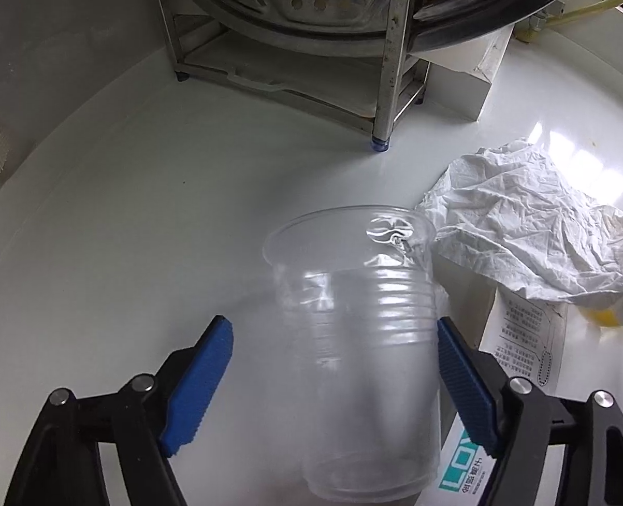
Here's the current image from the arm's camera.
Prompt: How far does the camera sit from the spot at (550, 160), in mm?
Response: 169mm, roughly.

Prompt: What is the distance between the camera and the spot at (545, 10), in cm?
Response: Maybe 23.9cm.

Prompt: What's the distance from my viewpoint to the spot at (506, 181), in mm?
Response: 157mm, roughly.

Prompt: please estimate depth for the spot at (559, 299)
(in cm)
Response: It's roughly 10.2cm from the lens.

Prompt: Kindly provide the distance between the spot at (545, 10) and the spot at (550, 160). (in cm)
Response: Estimated: 30.4cm.

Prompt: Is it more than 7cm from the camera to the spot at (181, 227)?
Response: yep

